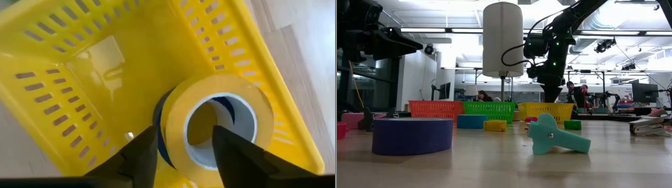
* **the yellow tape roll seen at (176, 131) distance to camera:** 99 millimeters
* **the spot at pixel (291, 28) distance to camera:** 157 millimeters
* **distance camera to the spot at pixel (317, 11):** 157 millimeters
